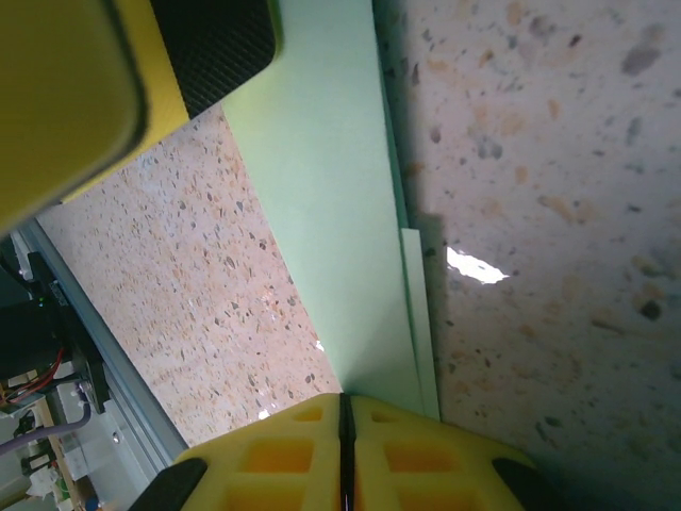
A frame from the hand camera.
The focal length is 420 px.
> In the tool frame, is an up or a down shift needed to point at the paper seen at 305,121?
Up.
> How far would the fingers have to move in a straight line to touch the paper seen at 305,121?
0.063 metres.
